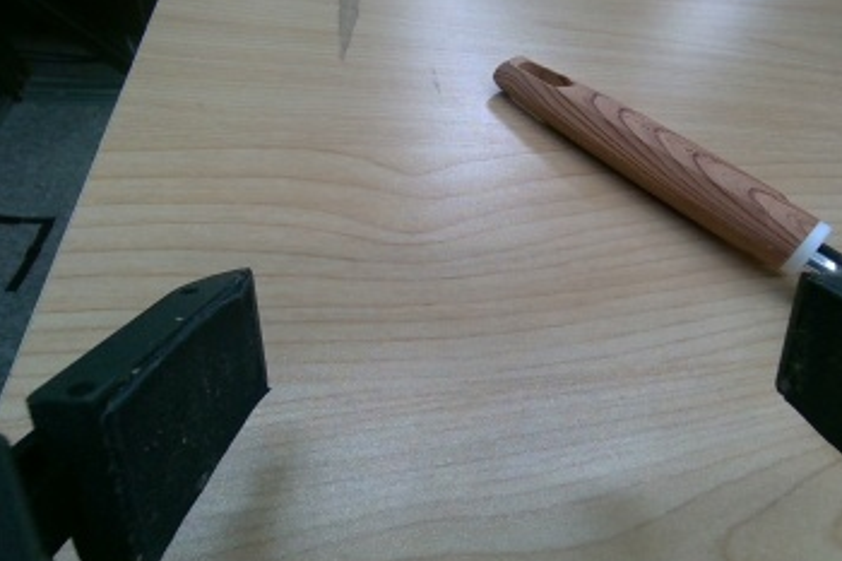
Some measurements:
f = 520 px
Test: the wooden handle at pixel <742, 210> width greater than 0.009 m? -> Yes
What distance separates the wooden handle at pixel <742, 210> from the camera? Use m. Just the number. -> 0.153
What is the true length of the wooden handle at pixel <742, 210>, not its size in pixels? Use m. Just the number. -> 0.120
